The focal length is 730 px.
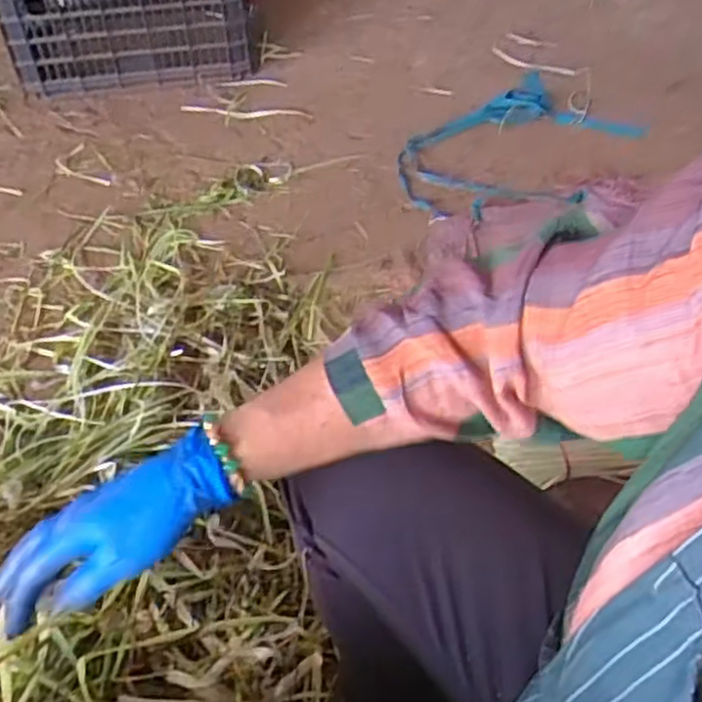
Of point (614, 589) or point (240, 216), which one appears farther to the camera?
point (240, 216)

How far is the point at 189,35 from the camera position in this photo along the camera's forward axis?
1465 millimetres

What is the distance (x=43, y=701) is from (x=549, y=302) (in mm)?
499

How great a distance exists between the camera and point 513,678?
0.497 metres

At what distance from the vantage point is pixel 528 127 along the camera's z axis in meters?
1.434

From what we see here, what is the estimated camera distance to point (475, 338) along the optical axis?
412 mm

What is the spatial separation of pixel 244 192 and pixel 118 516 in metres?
0.944

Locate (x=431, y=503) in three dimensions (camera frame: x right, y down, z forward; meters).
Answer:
(0.060, 0.113, 0.543)

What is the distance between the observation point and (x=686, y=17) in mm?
1552

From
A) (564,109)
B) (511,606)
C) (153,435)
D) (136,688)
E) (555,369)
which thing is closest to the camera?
(555,369)

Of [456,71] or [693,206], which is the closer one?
[693,206]

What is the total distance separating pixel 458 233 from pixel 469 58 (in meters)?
0.618

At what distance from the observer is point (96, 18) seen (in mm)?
1403

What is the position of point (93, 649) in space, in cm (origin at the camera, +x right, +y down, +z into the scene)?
(-21.5, 25.0, 60.9)

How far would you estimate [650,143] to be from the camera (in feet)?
4.639

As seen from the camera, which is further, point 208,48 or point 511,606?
point 208,48

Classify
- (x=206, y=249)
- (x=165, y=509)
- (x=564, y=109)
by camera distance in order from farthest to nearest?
(x=564, y=109) > (x=206, y=249) > (x=165, y=509)

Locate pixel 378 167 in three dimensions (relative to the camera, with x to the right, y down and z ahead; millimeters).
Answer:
(52, -345, 1371)

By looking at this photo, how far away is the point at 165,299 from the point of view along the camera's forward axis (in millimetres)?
1085

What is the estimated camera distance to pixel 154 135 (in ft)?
4.640

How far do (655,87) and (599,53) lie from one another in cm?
16.6

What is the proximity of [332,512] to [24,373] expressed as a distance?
681 mm

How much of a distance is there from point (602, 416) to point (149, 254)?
96.3 centimetres
